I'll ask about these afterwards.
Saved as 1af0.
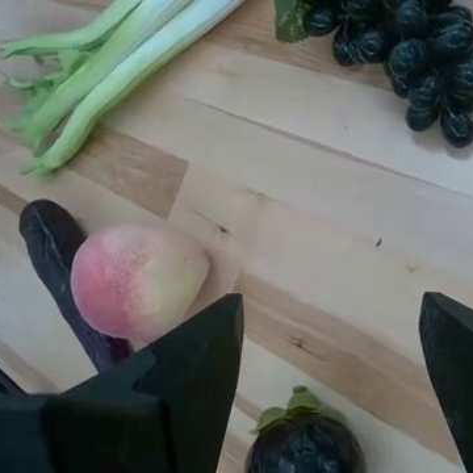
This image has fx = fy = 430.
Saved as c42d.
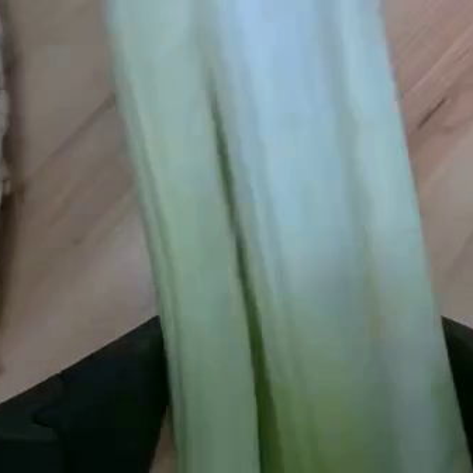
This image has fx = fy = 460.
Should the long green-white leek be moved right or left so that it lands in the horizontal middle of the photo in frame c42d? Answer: left
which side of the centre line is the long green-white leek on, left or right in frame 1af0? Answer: left
